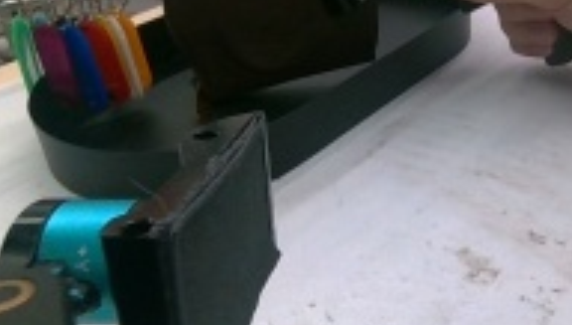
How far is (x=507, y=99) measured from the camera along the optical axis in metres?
0.352

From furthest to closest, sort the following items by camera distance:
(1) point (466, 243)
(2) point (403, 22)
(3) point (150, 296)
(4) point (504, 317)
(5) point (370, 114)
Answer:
(2) point (403, 22) > (5) point (370, 114) > (1) point (466, 243) > (4) point (504, 317) > (3) point (150, 296)

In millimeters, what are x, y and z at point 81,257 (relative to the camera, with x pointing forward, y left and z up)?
(88, 25, -12)

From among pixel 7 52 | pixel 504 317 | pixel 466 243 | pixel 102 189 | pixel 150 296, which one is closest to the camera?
pixel 150 296

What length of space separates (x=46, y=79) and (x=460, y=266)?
9.18 inches

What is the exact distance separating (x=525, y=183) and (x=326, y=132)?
0.103 meters

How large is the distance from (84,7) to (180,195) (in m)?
0.290

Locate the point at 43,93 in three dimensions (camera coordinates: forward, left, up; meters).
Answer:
(0.361, 0.120, 0.035)

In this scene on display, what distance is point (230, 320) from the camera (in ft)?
0.301

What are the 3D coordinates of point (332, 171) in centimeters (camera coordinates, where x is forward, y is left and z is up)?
(31.8, -2.4, -0.4)

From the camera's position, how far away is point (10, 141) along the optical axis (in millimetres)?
382

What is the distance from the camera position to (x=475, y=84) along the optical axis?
373 mm

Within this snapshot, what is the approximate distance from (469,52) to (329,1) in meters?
0.121

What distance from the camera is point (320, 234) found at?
27.9 cm

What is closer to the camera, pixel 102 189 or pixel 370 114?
pixel 102 189

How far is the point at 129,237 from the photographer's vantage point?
0.250ft

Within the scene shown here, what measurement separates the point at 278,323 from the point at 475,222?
0.093 meters

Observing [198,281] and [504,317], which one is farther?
[504,317]

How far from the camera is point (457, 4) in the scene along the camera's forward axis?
1.493 feet

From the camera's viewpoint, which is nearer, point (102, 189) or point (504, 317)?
point (504, 317)

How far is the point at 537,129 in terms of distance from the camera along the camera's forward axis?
323mm

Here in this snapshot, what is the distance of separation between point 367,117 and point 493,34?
0.454ft

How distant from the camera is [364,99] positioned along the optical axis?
0.347m
